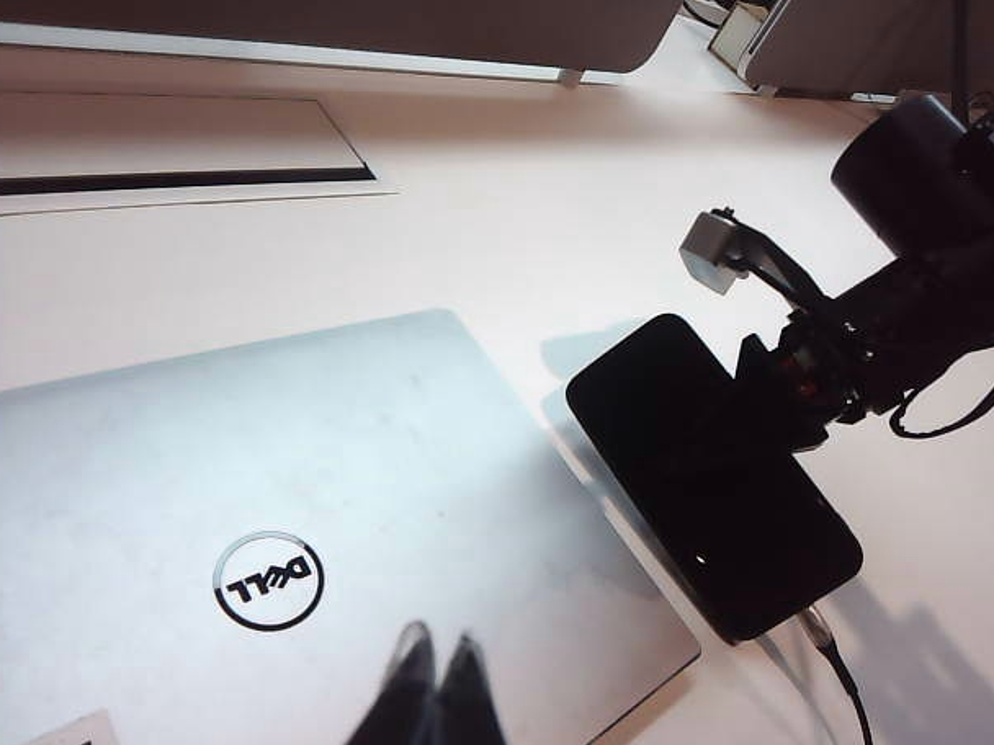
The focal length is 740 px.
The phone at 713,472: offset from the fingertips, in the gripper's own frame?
11.0 cm right, 15.5 cm down and 24.7 cm forward
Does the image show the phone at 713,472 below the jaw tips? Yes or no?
no
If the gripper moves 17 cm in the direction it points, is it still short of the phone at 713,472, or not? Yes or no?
yes
